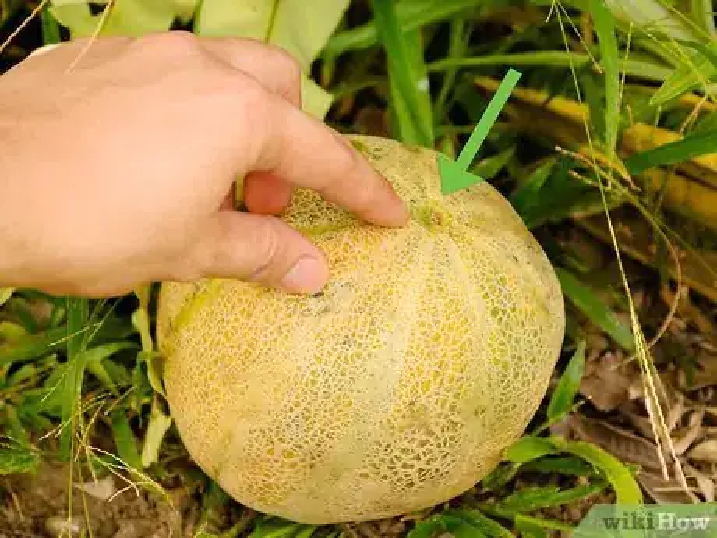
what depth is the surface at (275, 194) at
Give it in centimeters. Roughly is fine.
roughly 65 cm

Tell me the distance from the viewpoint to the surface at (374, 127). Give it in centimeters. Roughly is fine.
roughly 84 cm

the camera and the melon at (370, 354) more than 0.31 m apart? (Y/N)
Y

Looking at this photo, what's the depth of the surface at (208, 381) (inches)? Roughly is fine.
roughly 26 in

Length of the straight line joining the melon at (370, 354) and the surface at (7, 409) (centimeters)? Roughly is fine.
roughly 21 cm

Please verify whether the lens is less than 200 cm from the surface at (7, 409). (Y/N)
Y

